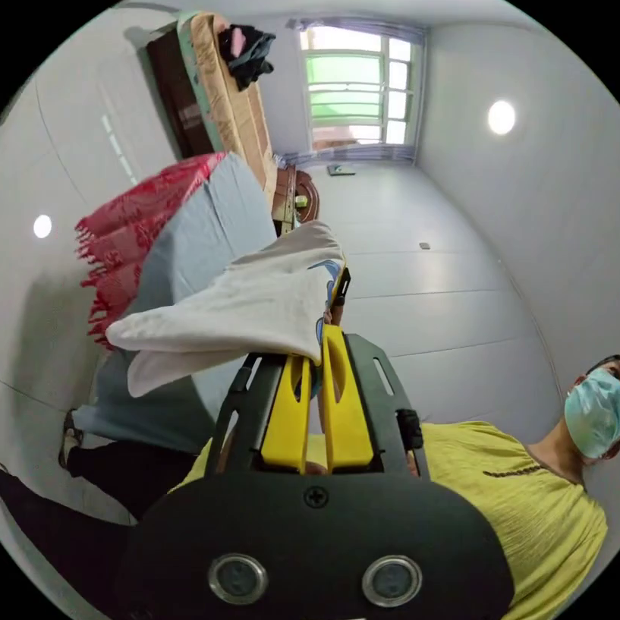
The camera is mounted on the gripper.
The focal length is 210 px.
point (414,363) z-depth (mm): 1952
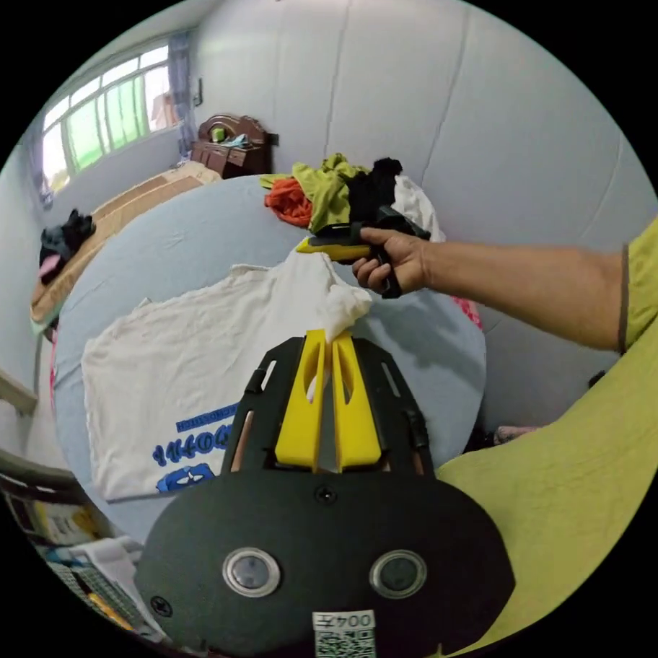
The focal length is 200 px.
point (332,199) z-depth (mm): 566
